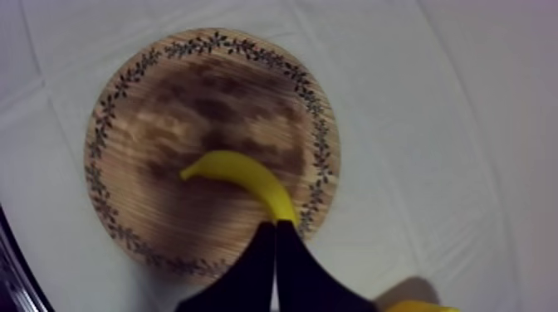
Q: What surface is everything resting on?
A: A pale, whitish cloth-like surface
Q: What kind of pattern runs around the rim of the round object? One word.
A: Leafy
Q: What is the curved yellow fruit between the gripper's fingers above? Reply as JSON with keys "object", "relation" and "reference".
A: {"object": "banana", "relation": "over", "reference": "round wooden plate"}
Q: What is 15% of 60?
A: 15% of 60 is 9.
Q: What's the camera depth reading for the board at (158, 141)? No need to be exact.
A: 0.35 metres.
